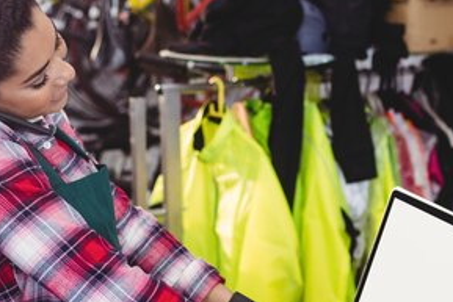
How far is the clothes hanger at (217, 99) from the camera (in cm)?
239.5
